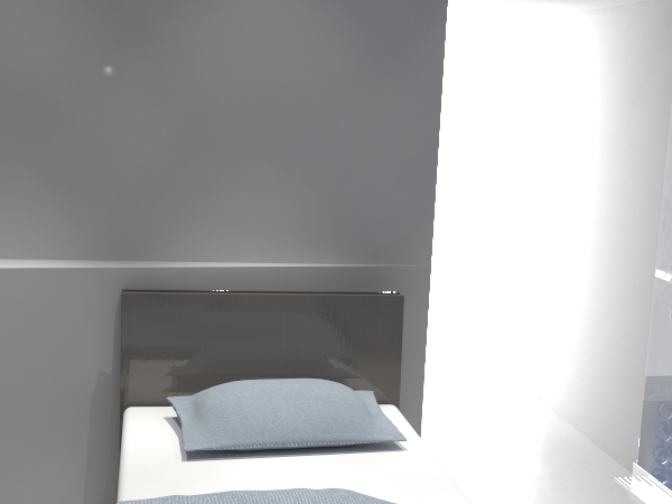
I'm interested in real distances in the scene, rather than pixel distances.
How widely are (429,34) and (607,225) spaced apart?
1.37 meters

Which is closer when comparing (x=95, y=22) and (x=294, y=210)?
(x=95, y=22)

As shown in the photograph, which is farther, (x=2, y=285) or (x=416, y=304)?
(x=416, y=304)

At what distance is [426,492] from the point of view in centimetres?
287

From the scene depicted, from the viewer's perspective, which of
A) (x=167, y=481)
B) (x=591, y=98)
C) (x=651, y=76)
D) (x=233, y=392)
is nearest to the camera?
(x=167, y=481)

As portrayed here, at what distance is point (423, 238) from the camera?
390cm

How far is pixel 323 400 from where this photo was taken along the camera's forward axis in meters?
3.24

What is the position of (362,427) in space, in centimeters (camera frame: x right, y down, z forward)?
(8, 56, 320)

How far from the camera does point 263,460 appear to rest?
305cm

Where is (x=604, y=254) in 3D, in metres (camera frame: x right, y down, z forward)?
(1.23, 0.01, 4.58)

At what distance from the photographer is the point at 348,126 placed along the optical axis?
12.4 feet

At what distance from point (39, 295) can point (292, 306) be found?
900mm

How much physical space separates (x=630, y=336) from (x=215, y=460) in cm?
211

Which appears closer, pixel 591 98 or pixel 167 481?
pixel 167 481

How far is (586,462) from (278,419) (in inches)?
72.8

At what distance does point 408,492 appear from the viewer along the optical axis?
2867 millimetres

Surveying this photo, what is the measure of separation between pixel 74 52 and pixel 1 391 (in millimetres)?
1239

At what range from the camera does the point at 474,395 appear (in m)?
5.31

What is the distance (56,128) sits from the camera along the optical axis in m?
3.57

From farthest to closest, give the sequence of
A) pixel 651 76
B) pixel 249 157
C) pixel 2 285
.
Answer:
pixel 651 76 > pixel 249 157 > pixel 2 285

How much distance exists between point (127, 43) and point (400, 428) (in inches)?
66.2

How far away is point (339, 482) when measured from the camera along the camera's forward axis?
2915 mm

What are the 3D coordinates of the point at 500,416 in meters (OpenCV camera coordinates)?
(0.82, 0.82, 4.99)
